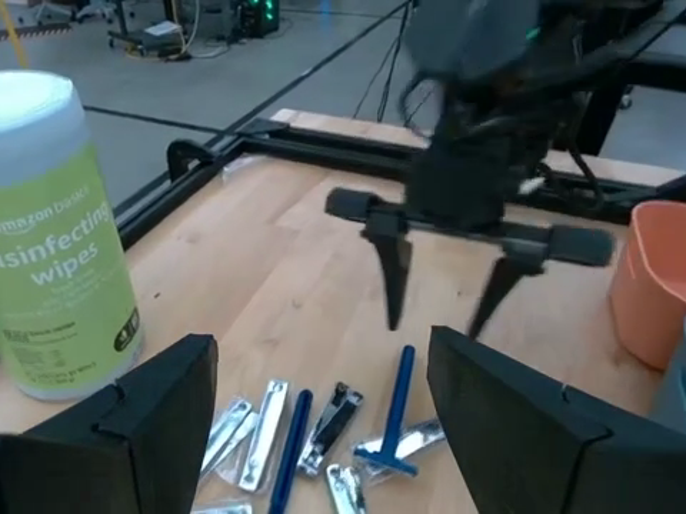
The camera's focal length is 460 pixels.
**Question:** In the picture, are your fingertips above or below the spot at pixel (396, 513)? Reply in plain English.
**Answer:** In the picture, the fingertips are above the spot at pixel (396, 513).

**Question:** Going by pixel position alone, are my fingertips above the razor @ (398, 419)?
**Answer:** Yes.

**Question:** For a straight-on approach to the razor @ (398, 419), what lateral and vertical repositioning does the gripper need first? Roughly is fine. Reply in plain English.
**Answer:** The alignment correction needed for the razor @ (398, 419) in the gripper frame is 7 cm to the right and 16 cm down.

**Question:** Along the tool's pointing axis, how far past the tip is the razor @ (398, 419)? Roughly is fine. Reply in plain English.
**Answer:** Looking down the gripper's axis, the fingertips are behind the razor @ (398, 419) by 17 cm.

